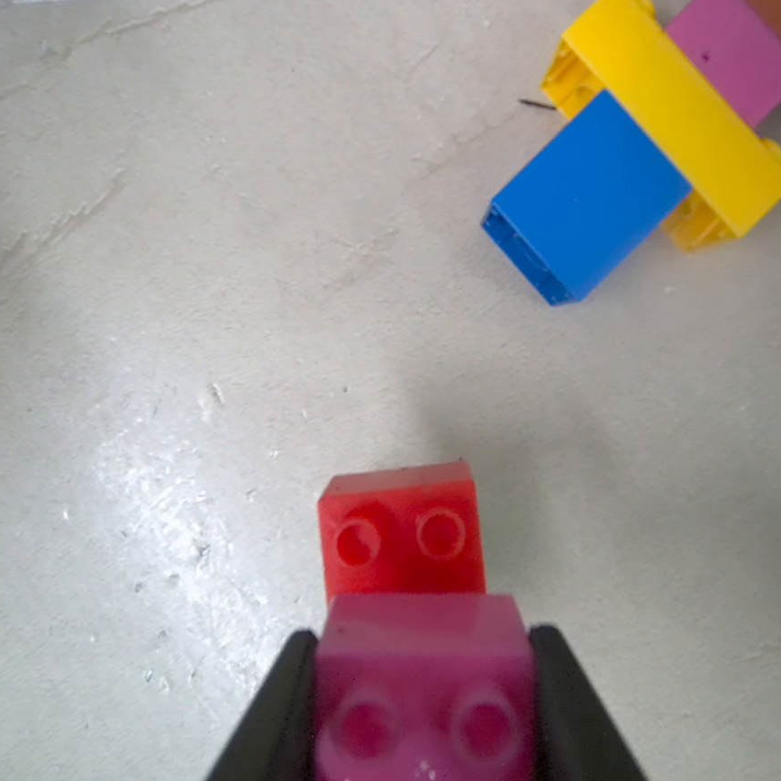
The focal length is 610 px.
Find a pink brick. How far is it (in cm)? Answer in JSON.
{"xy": [422, 659], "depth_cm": 7.9}
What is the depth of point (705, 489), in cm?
17.8
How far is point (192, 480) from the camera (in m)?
0.177
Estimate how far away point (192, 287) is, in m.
0.178
